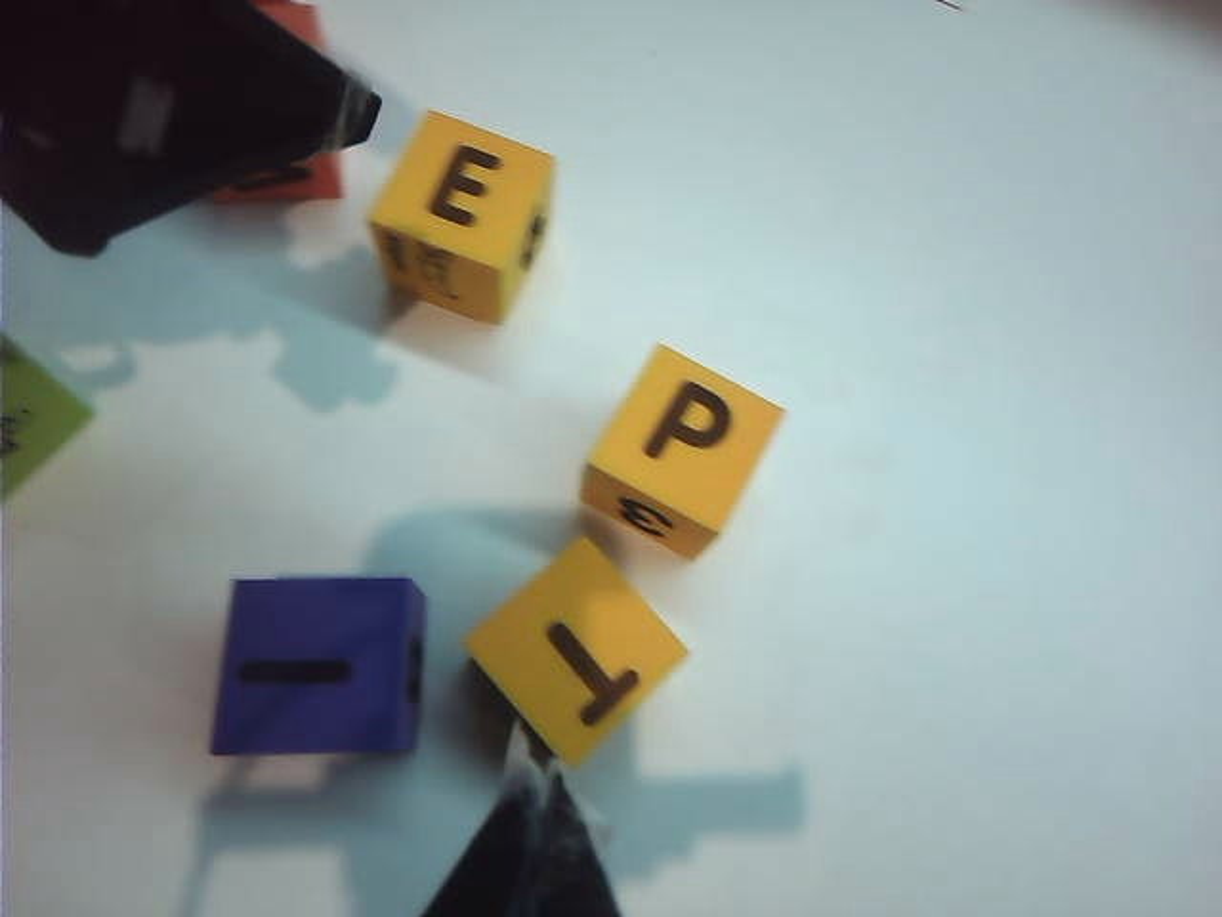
Input: If the hand sits mid-frame, which side of it, left or right, has more room to spare because of the blue block at pixel (x=325, y=654)?
Output: Right
Input: A scan reads the image's pixels row by row starting from the bottom. Which does it reach first, the yellow-orange block at pixel (x=673, y=463) or the blue block at pixel (x=325, y=654)?
Output: The blue block
Input: Treating the picture as a map oriented with south at the top, which is further south: the blue block at pixel (x=325, y=654) or the yellow-orange block at pixel (x=673, y=463)?
Output: The yellow-orange block
Input: If the photo were cut vertically halfway between the yellow-orange block at pixel (x=673, y=463) and the blue block at pixel (x=325, y=654), would the blue block at pixel (x=325, y=654) be on the right or left piece?
Output: Left
Input: Suppose the picture is rotated 270 degrees clockwise. Is the green block at pixel (x=44, y=411) then in the bottom or top half?
Output: Bottom
Input: In this frame rotated by 180 degrees, is the yellow-orange block at pixel (x=673, y=463) to the left or right of the green block at pixel (x=44, y=411)?
Output: Left
